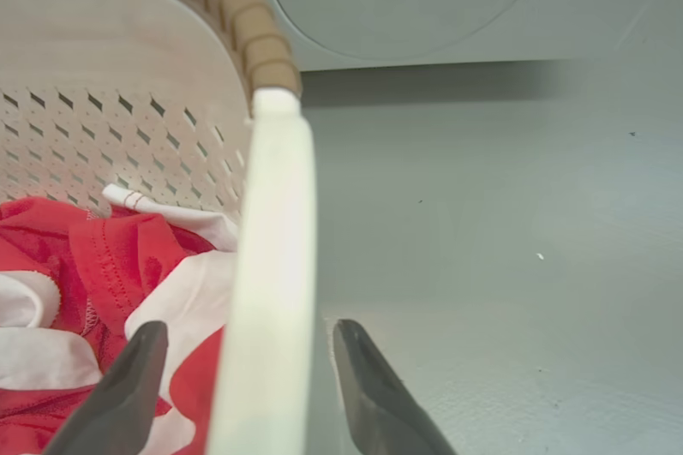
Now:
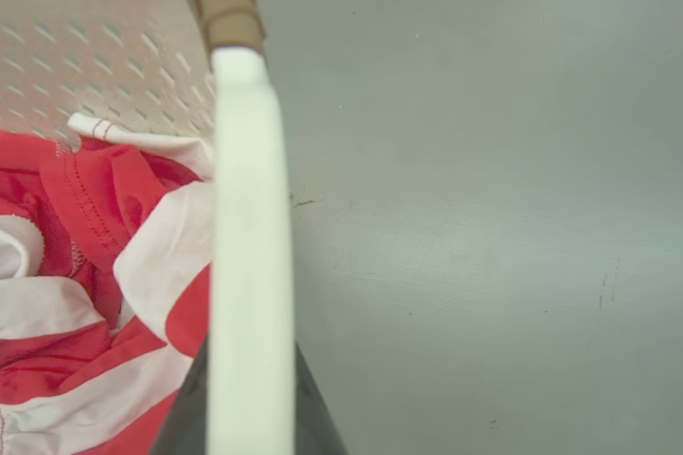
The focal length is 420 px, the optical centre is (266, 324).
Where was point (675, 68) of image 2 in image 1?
out of view
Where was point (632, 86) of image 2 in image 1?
out of view
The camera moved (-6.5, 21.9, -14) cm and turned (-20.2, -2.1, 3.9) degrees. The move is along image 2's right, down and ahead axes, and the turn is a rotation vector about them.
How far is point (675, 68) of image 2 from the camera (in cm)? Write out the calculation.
In image 1: out of view, so can't triangulate
Estimated depth ≈ 26.0 cm
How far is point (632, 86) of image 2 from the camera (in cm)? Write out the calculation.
In image 1: out of view, so can't triangulate
Estimated depth ≈ 27.6 cm
